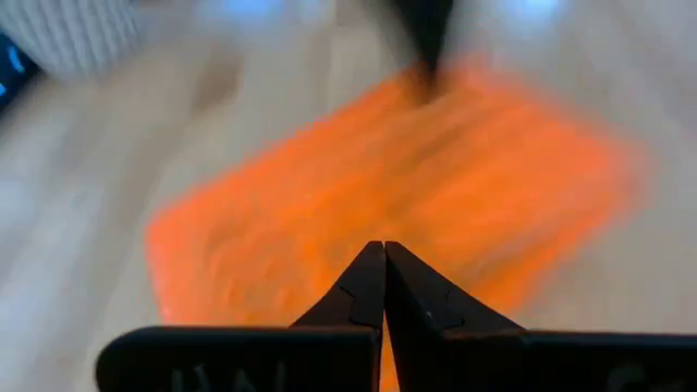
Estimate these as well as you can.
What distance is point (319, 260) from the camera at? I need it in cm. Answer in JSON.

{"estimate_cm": 18.3}

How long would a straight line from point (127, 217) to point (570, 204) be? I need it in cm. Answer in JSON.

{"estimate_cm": 27.6}

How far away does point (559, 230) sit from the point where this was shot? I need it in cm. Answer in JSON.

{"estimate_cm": 17.2}

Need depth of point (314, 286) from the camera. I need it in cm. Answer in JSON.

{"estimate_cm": 17.6}

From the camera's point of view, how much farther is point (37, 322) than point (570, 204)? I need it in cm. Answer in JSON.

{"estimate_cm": 3.7}

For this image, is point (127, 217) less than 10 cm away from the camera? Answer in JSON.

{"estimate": false}

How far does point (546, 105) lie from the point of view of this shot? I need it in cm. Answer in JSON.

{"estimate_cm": 22.0}

